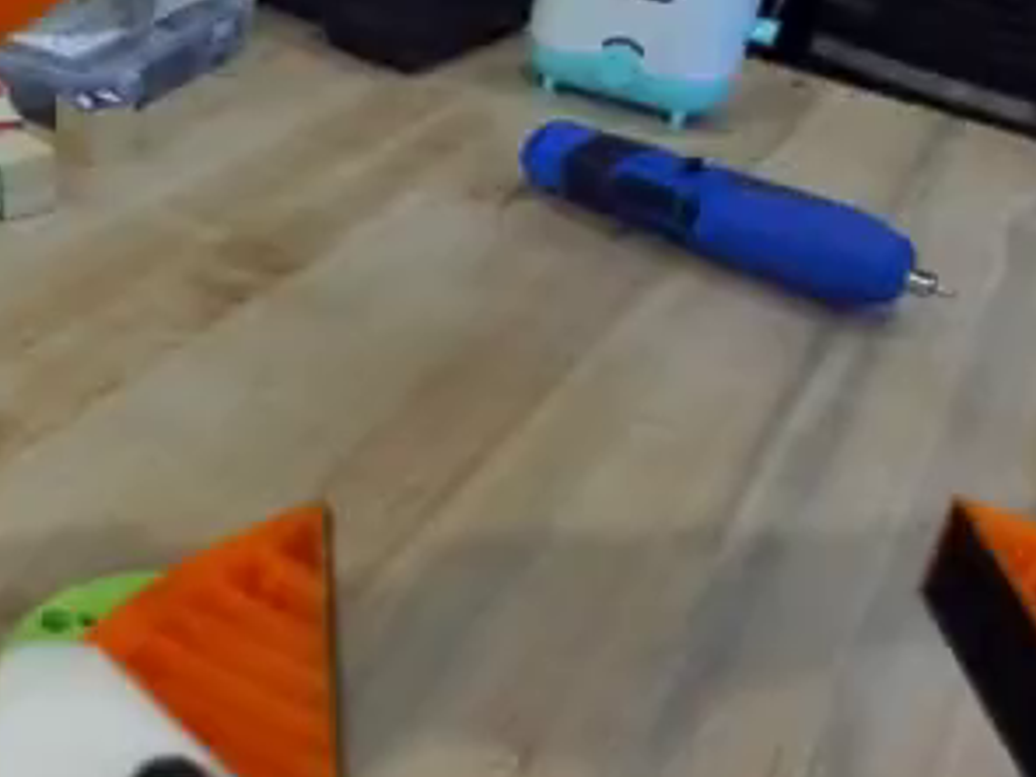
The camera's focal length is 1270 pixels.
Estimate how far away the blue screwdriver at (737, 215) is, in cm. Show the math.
Actual size ≈ 22.0 cm
Opposite edges: (531, 136), (936, 293)
Apparent size = √((936 − 531)² + (293 − 136)²) = 434 px
Distance = focal length × actual size ÷ apparent size = 1270 × 22.0 ÷ 434 = 64.4 cm
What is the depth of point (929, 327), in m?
0.62
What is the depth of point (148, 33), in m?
0.72
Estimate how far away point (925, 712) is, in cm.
40.7
